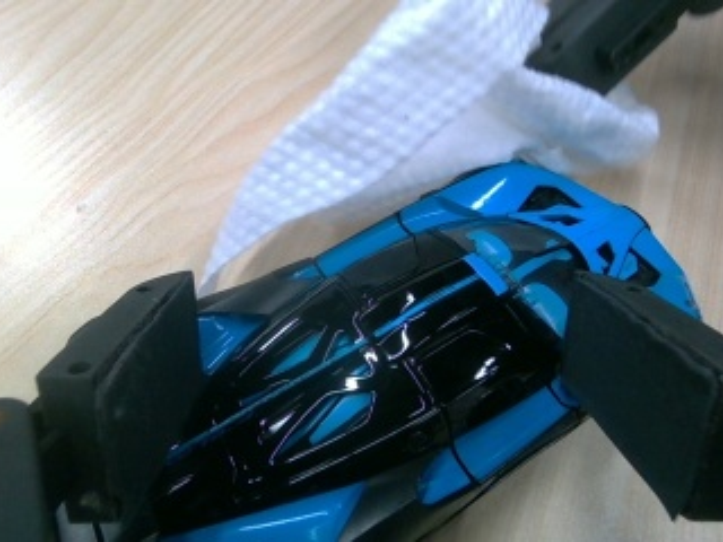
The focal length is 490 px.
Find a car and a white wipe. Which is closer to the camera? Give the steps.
Car: at (382, 396), depth ≈ 9.2 cm
White wipe: at (434, 107), depth ≈ 12.1 cm
Compare the depths: 9.2 < 12.1
Closer: car
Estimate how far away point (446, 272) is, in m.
0.104
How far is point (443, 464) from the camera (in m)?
0.093
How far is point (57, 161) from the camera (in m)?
0.174
